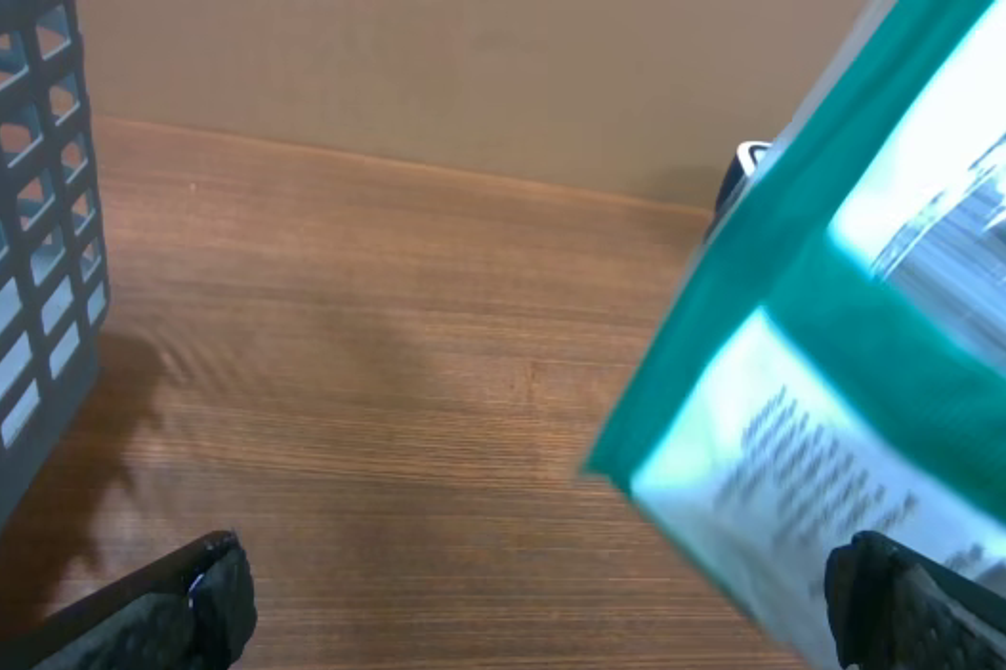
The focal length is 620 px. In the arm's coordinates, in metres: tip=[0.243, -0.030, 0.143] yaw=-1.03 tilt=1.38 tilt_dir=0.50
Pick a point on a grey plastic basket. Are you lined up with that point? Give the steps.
Grey plastic basket: at (23, 293)
Going straight down, the gripper lands: below the image
Offset right in the image ≈ -0.185 m
Offset up in the image ≈ 0.137 m
Image right, in the arm's axes = (cos(yaw), sin(yaw)) = (cos(-1.03), sin(-1.03)) = (0.515, -0.857)
Image up, in the arm's axes = (-sin(yaw), cos(yaw)) = (0.857, 0.515)
Move = offset right * image right + offset up * image up = -0.185 * (0.515, -0.857) + 0.137 * (0.857, 0.515) = (0.022, 0.229) m
Goal = tip + move = (0.243, -0.030) + (0.022, 0.229) = (0.265, 0.199) m
Length of the move = sqrt(0.022^2 + 0.229^2) = 0.230 m
Lined up (within 0.02 m)? 0.230 >= 0.02, so no
